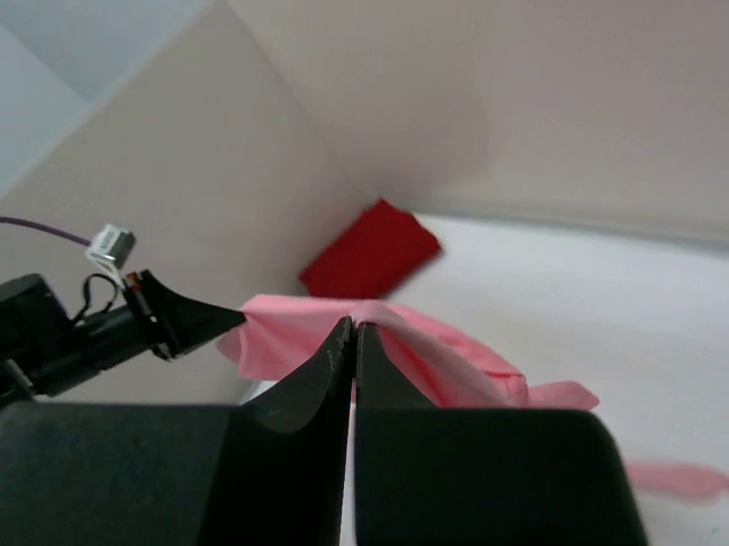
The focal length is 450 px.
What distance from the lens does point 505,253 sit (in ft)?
2.662

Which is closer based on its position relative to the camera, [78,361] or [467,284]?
[78,361]

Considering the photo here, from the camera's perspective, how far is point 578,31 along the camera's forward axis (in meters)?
0.492

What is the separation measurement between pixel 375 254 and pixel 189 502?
2.956 feet

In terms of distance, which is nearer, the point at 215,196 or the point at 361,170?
the point at 215,196

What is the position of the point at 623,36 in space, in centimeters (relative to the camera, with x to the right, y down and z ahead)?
(26.7, -25.0, 47.3)

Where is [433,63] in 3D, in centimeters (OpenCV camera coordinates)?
(8.4, -29.7, 63.8)

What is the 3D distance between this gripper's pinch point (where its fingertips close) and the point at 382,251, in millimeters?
777

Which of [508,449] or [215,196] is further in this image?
[215,196]

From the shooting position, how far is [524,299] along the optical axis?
73.6 cm

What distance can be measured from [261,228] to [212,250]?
0.117m

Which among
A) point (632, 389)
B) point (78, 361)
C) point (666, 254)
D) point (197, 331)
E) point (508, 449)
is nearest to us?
point (508, 449)

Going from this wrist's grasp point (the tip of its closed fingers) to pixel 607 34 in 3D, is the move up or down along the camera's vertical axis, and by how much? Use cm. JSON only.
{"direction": "up", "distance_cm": 27.4}

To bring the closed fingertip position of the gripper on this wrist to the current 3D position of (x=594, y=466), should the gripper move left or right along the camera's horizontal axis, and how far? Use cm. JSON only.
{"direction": "right", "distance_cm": 2.1}

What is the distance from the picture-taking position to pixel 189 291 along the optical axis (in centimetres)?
85.0

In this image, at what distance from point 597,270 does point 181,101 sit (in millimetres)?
748

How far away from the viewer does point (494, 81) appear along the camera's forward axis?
0.609m

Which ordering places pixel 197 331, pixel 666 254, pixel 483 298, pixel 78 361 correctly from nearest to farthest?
pixel 78 361
pixel 197 331
pixel 666 254
pixel 483 298

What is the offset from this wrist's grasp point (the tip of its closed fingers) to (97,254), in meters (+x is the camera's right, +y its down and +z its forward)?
(-0.287, -0.035, 0.318)

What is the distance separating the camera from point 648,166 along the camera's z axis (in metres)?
0.601

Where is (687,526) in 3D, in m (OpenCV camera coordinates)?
(0.339, 0.278, 0.480)

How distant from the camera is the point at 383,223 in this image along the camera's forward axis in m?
0.972

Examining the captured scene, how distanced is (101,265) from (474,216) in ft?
2.166

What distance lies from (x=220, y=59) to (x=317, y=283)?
467 mm

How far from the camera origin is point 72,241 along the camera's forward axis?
70.2 centimetres

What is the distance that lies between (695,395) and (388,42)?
2.039 ft

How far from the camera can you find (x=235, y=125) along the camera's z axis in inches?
33.30
